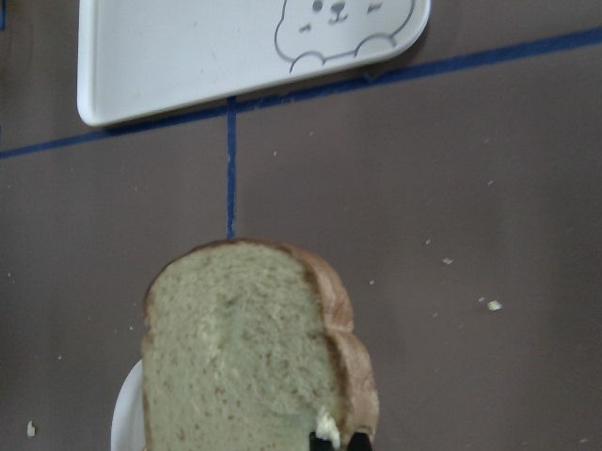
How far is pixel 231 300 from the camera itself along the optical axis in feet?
0.560

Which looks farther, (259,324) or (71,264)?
(71,264)

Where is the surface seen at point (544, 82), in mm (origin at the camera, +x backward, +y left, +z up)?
(-264, -147, 87)

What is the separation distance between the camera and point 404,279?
0.301m

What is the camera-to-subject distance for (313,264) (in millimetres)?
160

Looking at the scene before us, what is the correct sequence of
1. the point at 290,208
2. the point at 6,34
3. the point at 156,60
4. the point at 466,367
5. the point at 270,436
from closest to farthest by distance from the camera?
the point at 270,436, the point at 466,367, the point at 290,208, the point at 156,60, the point at 6,34

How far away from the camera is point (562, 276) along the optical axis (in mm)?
255

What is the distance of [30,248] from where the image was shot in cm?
52.7

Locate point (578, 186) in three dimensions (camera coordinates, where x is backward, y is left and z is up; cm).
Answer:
(-25.3, -16.1, 2.2)

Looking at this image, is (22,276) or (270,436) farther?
(22,276)

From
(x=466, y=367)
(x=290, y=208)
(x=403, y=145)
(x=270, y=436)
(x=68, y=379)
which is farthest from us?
(x=68, y=379)

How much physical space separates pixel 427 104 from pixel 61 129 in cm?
42.3

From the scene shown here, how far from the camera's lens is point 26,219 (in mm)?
535

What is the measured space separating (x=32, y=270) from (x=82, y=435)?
7.96 inches

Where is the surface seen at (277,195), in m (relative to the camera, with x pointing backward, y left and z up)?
(-0.356, 0.021, 0.023)

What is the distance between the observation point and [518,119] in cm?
27.0

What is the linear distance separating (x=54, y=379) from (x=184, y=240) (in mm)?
253

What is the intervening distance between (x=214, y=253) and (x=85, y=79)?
0.398 metres

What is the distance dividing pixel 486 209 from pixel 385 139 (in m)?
0.085

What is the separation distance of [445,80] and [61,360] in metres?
0.483

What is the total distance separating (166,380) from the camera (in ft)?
0.591

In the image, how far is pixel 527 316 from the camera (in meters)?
0.263

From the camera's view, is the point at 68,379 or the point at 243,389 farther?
the point at 68,379
